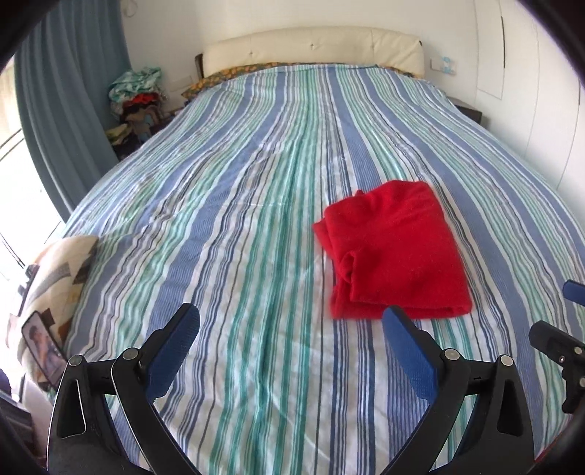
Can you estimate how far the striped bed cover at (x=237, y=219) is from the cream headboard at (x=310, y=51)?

That's roughly 144.1 centimeters.

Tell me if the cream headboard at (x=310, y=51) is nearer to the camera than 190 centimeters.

yes

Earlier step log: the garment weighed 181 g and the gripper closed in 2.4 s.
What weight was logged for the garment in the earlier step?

181 g

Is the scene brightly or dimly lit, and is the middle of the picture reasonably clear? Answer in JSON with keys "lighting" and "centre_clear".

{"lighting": "bright", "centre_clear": true}

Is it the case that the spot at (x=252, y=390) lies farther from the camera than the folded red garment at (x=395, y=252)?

no

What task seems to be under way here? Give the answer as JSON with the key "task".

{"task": "folding a piece of clothing on a bed"}

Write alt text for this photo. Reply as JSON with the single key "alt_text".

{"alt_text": "A red garment lying on a bed with a striped cover, with black gripper parts along the bottom of the view."}

